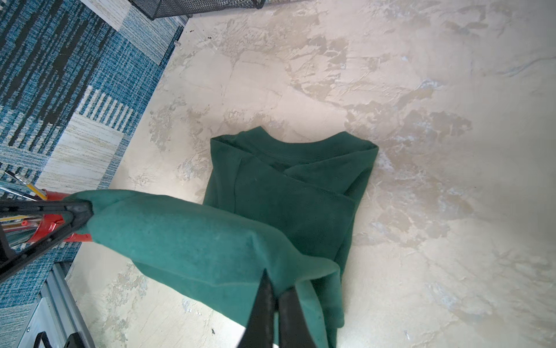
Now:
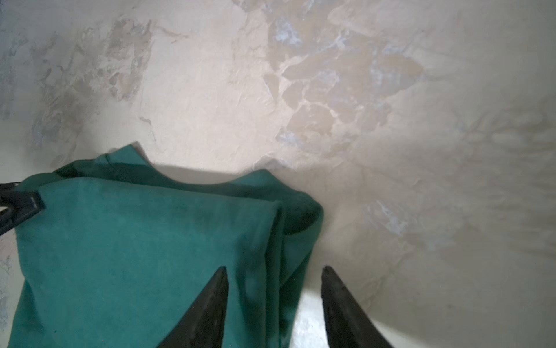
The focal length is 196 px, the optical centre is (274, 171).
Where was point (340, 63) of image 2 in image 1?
[418, 190]
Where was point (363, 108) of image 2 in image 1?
[431, 222]
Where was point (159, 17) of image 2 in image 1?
[290, 120]
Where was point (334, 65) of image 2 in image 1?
[413, 190]
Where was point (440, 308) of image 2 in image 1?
out of view
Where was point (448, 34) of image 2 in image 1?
[491, 194]
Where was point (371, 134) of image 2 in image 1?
[435, 240]
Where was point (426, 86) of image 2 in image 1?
[475, 221]
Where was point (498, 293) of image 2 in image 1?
out of view
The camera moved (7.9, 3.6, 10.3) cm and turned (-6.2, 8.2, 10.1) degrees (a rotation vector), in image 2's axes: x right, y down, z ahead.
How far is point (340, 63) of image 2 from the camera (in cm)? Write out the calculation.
Match in image 1: (418, 190)
Lens distortion: small, but non-square pixels can throw off triangulation
Depth ≈ 12.7 cm
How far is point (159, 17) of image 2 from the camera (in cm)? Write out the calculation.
Match in image 1: (290, 120)
Lens distortion: small, but non-square pixels can throw off triangulation
Depth ≈ 19.3 cm
